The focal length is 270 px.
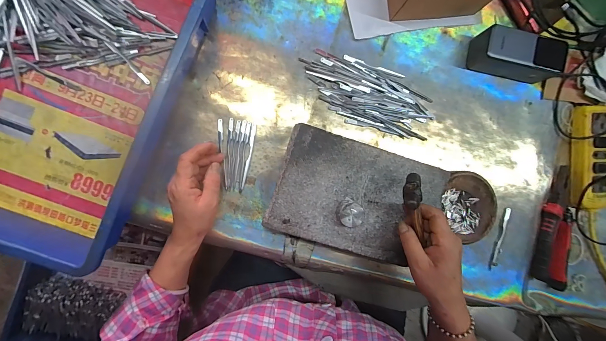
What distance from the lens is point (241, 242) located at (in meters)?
0.431

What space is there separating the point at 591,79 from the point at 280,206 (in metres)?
0.560

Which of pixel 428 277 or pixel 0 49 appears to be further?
pixel 0 49

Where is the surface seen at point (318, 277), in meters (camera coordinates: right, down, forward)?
(0.026, 0.181, 0.464)

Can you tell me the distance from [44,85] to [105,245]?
0.834 ft

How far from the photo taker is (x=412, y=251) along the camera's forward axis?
1.132 feet

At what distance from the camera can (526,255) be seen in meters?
0.488

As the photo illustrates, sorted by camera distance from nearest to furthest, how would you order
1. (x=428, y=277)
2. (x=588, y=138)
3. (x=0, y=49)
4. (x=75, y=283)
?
(x=428, y=277) < (x=0, y=49) < (x=588, y=138) < (x=75, y=283)

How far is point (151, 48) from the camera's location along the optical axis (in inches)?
15.97

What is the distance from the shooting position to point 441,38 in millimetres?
455

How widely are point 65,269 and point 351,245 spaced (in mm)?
362

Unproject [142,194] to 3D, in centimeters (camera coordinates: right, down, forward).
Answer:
(-24.2, 3.6, 41.5)

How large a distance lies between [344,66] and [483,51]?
0.214 meters

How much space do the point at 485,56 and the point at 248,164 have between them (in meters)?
0.403

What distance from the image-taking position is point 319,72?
1.420 feet

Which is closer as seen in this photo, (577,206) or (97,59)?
(97,59)

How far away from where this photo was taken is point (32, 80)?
1.281 ft

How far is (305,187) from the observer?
38.3 cm

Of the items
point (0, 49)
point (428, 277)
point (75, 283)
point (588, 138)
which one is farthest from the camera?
point (75, 283)

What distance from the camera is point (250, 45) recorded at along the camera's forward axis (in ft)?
1.397

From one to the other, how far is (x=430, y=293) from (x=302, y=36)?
1.344ft

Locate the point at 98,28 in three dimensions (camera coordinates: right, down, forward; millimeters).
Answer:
(-285, -199, 382)

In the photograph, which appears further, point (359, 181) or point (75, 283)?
point (75, 283)
